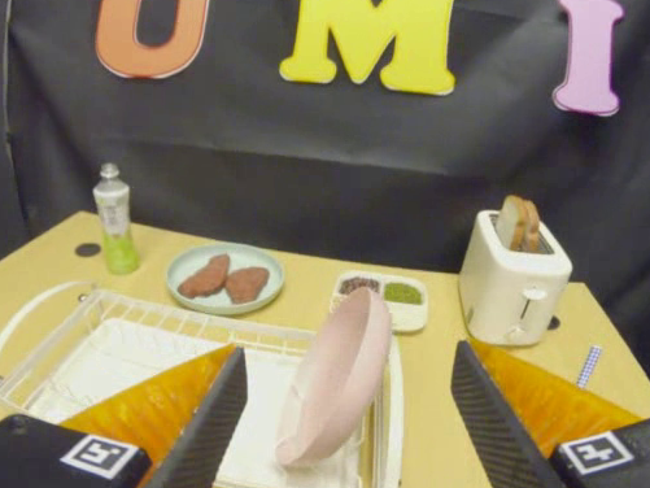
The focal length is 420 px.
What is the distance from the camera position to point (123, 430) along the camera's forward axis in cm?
8.6

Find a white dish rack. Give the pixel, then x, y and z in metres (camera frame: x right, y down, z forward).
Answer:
(120,347), at (-0.277, 0.169, 0.504)

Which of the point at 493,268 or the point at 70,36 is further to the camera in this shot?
the point at 70,36

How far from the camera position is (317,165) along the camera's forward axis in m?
0.840

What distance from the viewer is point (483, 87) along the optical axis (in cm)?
72.9

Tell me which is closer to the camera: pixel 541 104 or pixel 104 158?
pixel 541 104

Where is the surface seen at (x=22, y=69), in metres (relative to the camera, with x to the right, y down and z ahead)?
(-0.770, -0.453, 0.742)

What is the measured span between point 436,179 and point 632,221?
20.39 inches

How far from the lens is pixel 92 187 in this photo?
36.05 inches

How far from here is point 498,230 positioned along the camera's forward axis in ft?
2.145

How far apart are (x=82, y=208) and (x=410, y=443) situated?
3.131 ft

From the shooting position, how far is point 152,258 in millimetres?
778

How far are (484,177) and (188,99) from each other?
2.127 feet

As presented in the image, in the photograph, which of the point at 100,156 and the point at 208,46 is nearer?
the point at 208,46

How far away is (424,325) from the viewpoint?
2.078ft

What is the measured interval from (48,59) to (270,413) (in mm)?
968

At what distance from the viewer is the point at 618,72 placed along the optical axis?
65.9 cm

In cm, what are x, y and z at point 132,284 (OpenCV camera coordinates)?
(-33.7, 9.2, 68.2)

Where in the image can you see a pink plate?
(334, 378)
